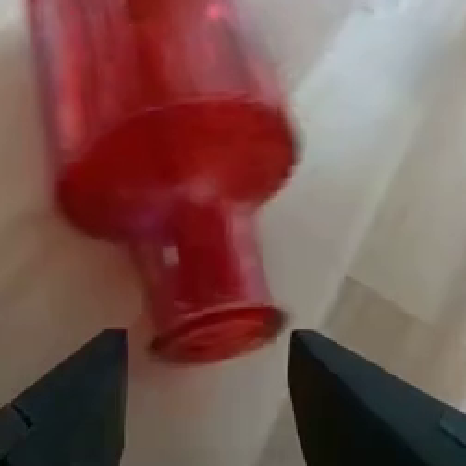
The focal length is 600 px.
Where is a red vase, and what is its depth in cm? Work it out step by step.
Location: (165, 115)
Edges: (52, 148), (284, 112)
Size in the image = √((284 − 52)² + (148 − 112)²) = 235 px
Physical size ≈ 4.8 cm
Distance from the camera = focal length × physical size / size in the image = 600 × 4.8 / 235 = 12.3 cm
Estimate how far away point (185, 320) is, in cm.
11.3
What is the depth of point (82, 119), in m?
0.121
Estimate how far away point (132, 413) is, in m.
0.141
